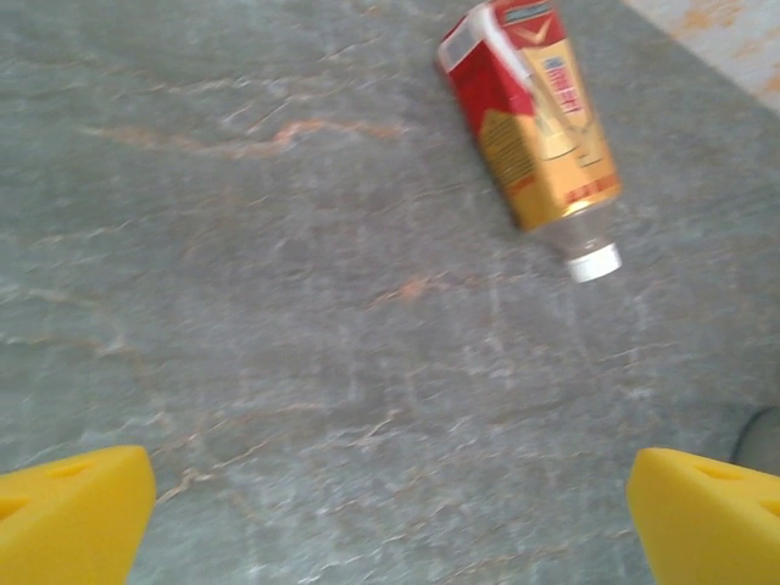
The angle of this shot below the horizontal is 60 deg.
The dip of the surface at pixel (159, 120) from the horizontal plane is 0 deg.
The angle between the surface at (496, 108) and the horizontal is 89 deg.
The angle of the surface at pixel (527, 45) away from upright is 81 deg.
